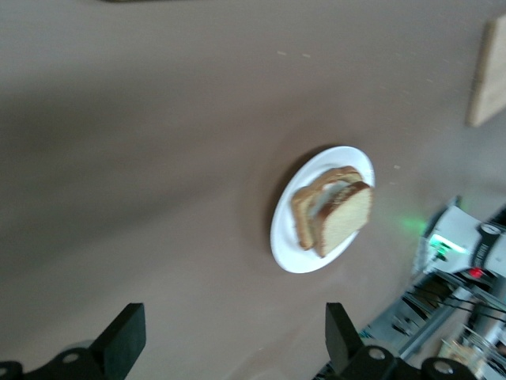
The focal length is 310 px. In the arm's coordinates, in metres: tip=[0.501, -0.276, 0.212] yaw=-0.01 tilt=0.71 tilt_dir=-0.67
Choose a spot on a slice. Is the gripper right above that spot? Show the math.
Slice: at (343, 215)
Spot straight below the gripper: (129, 173)
Offset right in the image ~ 0.269 m
Offset up in the image ~ -0.117 m
Image right, in the arm's axes = (cos(yaw), sin(yaw)) = (cos(-0.01), sin(-0.01)) = (1.000, -0.010)
Image up, in the arm's axes = (-sin(yaw), cos(yaw)) = (0.010, 1.000)
Move = offset right * image right + offset up * image up = 0.269 * (1.000, -0.010) + (-0.117) * (0.010, 1.000) = (0.268, -0.120) m
Target = tip + move = (0.501, -0.276) + (0.268, -0.120) = (0.769, -0.396) m
Length of the move = sqrt(0.268**2 + (-0.120)**2) = 0.294 m
Lined up (within 0.02 m)? 0.294 >= 0.02, so no
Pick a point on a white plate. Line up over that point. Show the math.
White plate: at (296, 260)
Spot straight below the gripper: (129, 173)
Offset right in the image ~ 0.223 m
Offset up in the image ~ -0.215 m
Image right, in the arm's axes = (cos(yaw), sin(yaw)) = (cos(-0.01), sin(-0.01)) = (1.000, -0.010)
Image up, in the arm's axes = (-sin(yaw), cos(yaw)) = (0.010, 1.000)
Move = offset right * image right + offset up * image up = 0.223 * (1.000, -0.010) + (-0.215) * (0.010, 1.000) = (0.221, -0.217) m
Target = tip + move = (0.501, -0.276) + (0.221, -0.217) = (0.722, -0.493) m
Length of the move = sqrt(0.221**2 + (-0.217)**2) = 0.310 m
Already lined up (within 0.02 m)? 0.310 >= 0.02, so no
